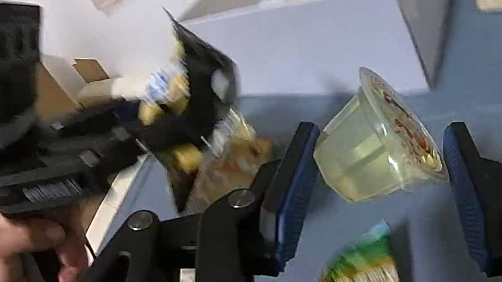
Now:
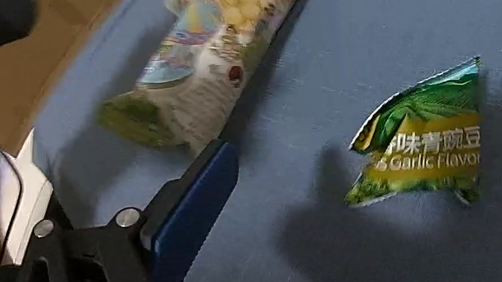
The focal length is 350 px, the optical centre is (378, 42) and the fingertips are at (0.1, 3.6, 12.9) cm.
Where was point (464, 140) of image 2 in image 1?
[385, 276]
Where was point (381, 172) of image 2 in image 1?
out of view
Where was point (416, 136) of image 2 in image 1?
out of view
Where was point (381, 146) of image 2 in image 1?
out of view
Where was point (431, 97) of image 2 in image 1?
[354, 258]
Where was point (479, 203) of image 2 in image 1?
out of view
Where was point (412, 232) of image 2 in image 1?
out of view
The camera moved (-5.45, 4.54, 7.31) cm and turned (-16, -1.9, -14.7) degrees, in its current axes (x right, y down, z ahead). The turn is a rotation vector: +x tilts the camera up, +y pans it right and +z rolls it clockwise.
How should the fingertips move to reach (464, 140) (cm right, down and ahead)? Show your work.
Match in image 1: (385, 276)
Lens distortion: too large to triangulate
Depth ≈ 13.6 cm
Right of the camera ≈ 3.5 cm
Down from the camera ≈ 4.0 cm
From the fingertips = (right, down, depth) − fingertips = (3.5, 4.0, 13.6) − (0.1, 3.6, 12.9) = (3.4, 0.4, 0.7) cm
Would the fingertips close on that exact spot? maybe
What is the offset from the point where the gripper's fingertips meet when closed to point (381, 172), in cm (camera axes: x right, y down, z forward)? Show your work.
Match in image 1: out of view, so can't triangulate
Depth ≈ 13.6 cm
Right of the camera ≈ 0.1 cm
Down from the camera ≈ 5.3 cm
From the fingertips = (right, down, depth) − fingertips = (0.1, 5.3, 13.6) − (0.1, 3.6, 12.9) = (0.0, 1.7, 0.7) cm
Would the fingertips close on that exact spot? maybe
